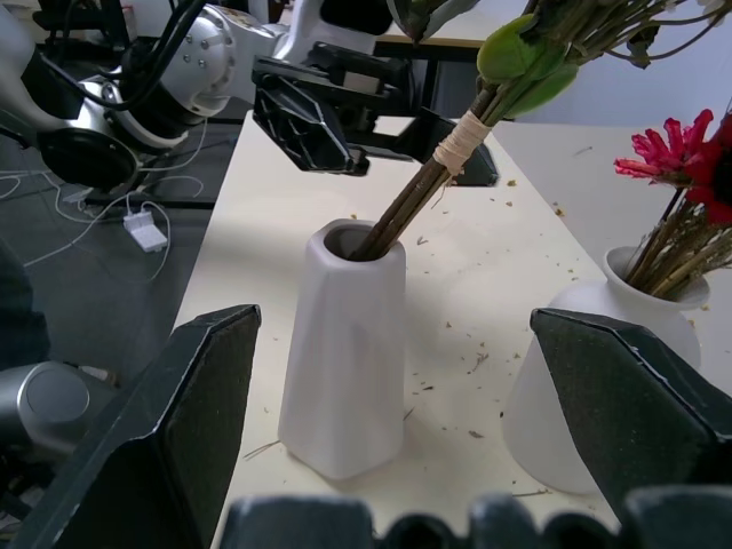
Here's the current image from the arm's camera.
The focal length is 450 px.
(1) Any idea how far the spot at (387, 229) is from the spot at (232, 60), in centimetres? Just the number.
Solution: 17.9
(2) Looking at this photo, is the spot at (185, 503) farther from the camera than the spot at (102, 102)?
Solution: no
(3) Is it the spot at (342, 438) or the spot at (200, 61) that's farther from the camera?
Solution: spot at (200, 61)
